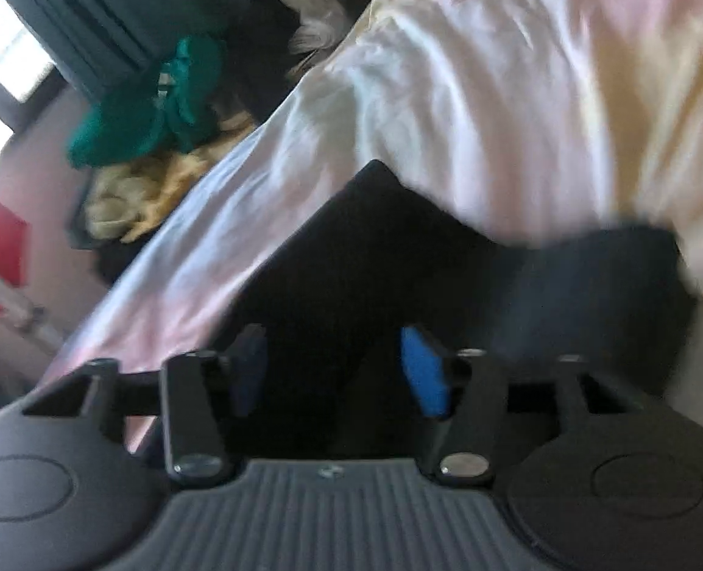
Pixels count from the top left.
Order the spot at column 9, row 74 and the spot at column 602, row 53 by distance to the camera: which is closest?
the spot at column 602, row 53
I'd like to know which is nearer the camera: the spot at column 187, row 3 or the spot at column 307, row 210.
the spot at column 307, row 210
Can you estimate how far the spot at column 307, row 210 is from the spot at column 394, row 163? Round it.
~8 centimeters
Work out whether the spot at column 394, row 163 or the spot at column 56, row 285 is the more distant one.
the spot at column 56, row 285
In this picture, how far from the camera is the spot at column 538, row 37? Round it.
~32 centimeters
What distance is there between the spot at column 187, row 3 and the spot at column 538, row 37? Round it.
~136 centimeters
